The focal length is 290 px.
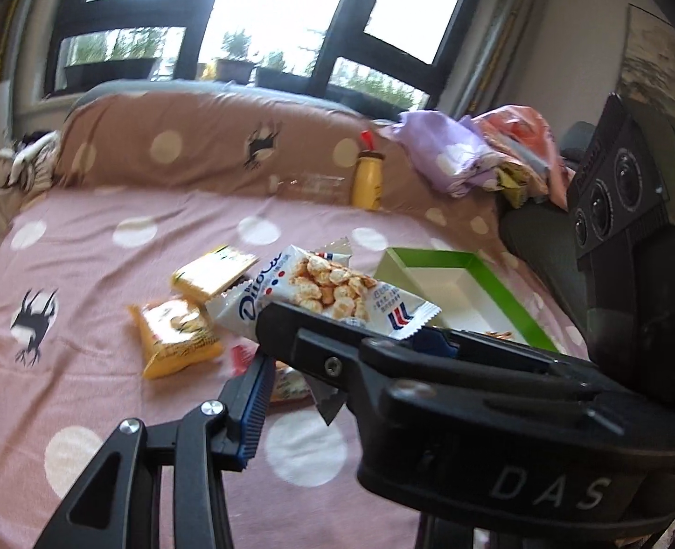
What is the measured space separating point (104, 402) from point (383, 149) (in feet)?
2.357

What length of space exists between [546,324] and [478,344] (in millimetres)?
646

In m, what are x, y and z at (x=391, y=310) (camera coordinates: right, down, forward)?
(0.021, 0.014, 0.112)

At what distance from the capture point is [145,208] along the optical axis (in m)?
0.381

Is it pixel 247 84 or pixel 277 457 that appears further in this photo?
pixel 247 84

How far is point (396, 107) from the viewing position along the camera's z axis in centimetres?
135.7

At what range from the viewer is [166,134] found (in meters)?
0.450

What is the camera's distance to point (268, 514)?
5.97 inches

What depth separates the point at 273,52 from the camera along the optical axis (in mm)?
970

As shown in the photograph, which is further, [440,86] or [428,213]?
[440,86]

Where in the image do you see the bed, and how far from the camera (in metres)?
(92, 266), 0.260 metres

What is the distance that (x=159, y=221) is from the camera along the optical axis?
369 millimetres

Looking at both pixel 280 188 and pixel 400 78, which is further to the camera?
pixel 400 78

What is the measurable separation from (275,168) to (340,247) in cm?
49.8

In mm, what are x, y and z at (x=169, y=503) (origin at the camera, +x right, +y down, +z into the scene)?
(-121, 166, 130)

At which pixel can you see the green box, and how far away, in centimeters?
(456, 276), 48.4 centimeters

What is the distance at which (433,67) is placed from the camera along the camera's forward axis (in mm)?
1168

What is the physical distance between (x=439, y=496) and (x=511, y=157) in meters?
0.943

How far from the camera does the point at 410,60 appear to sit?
1.119 meters
